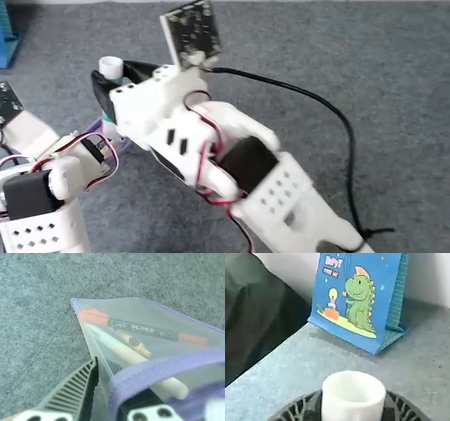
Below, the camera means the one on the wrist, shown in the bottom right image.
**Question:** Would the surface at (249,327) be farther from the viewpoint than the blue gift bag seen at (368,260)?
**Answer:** yes

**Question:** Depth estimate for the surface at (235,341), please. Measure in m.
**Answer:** Roughly 0.815 meters.

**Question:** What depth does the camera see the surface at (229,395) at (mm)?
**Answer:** Its depth is about 604 millimeters.

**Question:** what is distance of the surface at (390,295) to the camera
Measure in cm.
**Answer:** Maybe 51.6 centimeters.

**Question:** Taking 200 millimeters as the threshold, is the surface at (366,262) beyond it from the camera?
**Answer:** yes

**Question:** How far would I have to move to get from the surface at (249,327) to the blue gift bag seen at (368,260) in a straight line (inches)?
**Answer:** Close to 14.2 inches.

